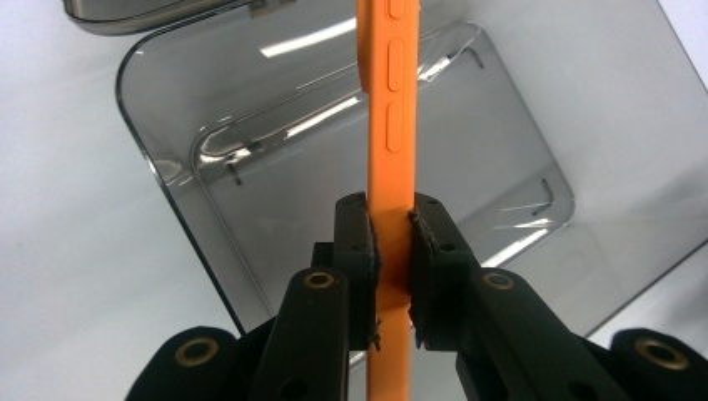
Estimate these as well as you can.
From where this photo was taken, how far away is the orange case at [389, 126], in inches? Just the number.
3.6
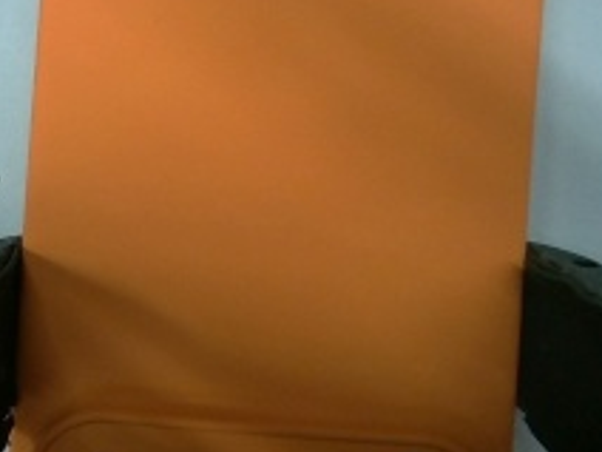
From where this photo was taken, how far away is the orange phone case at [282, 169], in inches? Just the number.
3.2
